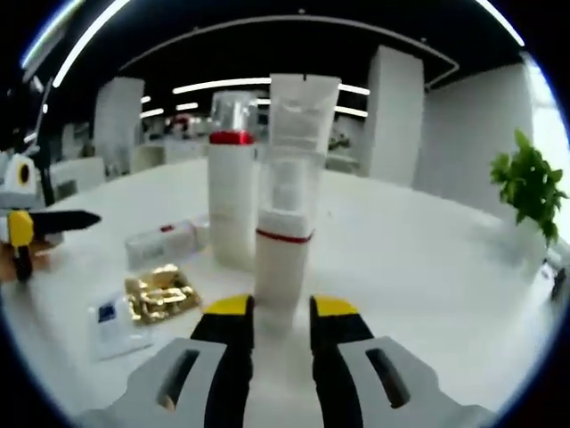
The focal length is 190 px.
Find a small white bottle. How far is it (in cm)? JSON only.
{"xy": [234, 109], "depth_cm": 14.2}
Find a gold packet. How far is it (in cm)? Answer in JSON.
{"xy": [161, 293], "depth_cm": 13.8}
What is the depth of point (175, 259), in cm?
19.0
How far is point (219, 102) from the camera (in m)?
0.14
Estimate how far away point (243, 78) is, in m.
3.73
